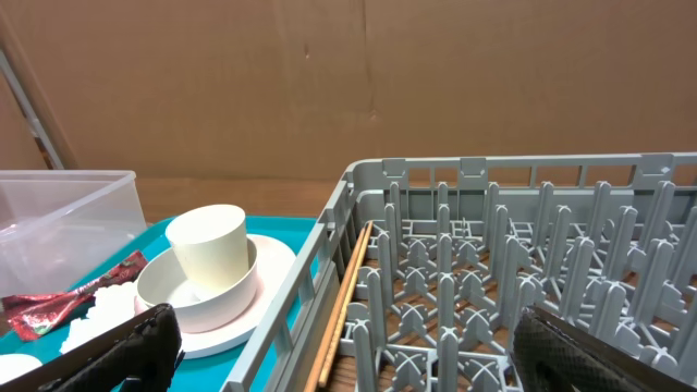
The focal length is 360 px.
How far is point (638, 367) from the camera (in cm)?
6.1
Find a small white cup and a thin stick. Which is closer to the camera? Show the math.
Small white cup: at (207, 232), depth ≈ 34.1 cm
Thin stick: at (364, 235), depth ≈ 43.6 cm
Compare the depths: 34.1 < 43.6
Closer: small white cup
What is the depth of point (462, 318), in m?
0.319
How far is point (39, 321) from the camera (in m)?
0.362
